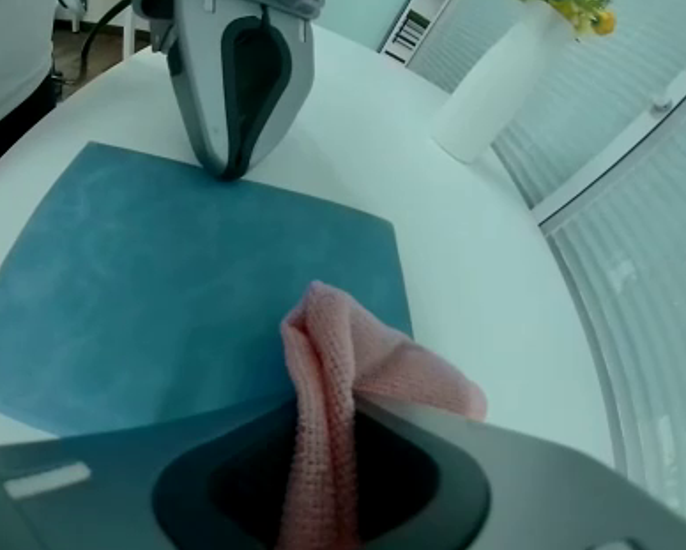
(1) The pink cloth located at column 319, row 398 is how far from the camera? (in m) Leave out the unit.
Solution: 0.097
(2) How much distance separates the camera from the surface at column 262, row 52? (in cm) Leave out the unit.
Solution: 12.6
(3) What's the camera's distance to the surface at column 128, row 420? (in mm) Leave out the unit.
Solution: 73
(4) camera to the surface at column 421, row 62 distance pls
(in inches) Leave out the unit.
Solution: 36.6
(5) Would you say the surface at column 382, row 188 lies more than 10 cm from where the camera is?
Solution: Yes.
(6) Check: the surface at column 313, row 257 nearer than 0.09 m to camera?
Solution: No.
